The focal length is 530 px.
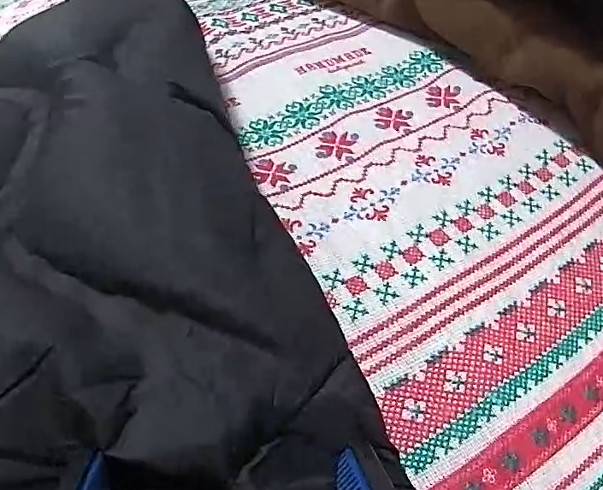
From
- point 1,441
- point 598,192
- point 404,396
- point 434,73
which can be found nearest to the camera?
point 1,441

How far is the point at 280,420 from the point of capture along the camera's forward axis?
0.11m

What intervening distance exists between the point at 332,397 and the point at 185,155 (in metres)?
0.08

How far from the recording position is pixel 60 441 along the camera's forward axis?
10.3 cm

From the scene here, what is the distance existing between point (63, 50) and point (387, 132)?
0.12 metres

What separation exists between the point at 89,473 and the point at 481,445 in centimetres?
9.5

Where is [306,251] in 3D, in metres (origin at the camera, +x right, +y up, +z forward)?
(0.002, -0.002, 0.167)

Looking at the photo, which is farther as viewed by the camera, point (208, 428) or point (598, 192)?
point (598, 192)

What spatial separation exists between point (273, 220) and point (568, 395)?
9.6 cm

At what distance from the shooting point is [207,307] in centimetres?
12.1

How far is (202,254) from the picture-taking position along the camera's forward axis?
12.9cm

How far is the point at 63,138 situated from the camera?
143 millimetres

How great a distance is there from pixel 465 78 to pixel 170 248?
154 mm

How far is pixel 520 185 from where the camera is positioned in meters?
0.18

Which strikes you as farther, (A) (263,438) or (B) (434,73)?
(B) (434,73)

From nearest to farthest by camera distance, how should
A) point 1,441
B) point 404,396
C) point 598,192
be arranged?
point 1,441, point 404,396, point 598,192

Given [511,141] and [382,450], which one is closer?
[382,450]

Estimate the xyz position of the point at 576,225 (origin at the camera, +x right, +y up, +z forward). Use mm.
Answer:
(94, 9, 163)

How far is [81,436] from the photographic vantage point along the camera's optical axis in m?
0.10

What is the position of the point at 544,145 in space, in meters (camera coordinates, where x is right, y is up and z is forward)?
(0.094, 0.040, 0.187)

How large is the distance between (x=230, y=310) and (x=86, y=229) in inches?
1.70

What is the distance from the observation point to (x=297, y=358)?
0.12 meters

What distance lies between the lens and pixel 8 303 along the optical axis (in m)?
0.12
